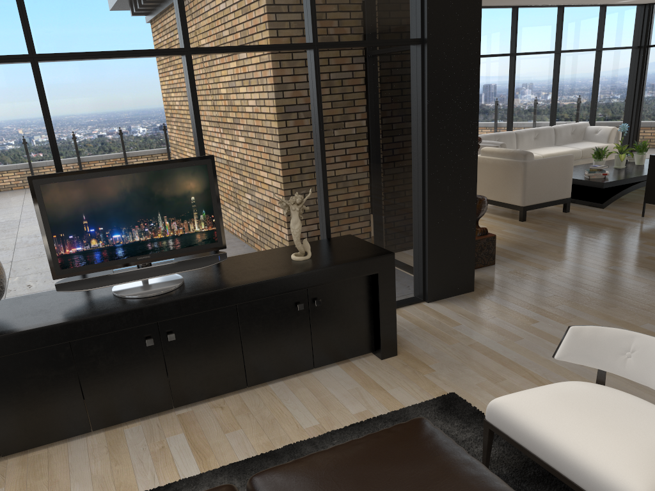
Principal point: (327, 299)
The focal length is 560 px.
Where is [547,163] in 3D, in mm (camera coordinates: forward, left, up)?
(6986, -2719, 1686)

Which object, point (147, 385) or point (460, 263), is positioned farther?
point (460, 263)

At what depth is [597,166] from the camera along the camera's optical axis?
7.60 meters

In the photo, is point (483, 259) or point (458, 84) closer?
point (458, 84)

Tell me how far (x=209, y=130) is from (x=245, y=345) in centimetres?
143

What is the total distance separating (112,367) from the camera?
3154mm

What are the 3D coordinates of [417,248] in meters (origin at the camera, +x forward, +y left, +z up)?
(4.68, -0.74, 0.42)

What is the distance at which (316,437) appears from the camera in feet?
9.98

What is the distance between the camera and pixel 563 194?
7.27m

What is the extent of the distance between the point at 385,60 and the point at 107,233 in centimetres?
232

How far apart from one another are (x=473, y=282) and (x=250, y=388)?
2.31 m

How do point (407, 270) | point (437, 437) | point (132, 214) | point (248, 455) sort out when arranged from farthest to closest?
point (407, 270), point (132, 214), point (248, 455), point (437, 437)

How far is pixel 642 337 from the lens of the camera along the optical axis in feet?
8.07

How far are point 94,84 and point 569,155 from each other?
586 centimetres

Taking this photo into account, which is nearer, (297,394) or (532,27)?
(297,394)

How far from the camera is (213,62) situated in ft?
11.7

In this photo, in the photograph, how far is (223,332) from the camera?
133 inches

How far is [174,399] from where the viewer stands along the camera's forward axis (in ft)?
11.1

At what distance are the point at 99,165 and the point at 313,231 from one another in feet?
5.02

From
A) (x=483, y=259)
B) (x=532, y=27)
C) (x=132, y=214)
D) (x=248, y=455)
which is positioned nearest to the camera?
(x=248, y=455)

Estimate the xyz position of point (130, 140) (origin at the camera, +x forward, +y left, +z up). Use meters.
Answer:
(3.49, 1.22, 0.98)

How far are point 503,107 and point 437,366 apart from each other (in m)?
7.20

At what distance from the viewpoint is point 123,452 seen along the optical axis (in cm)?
305
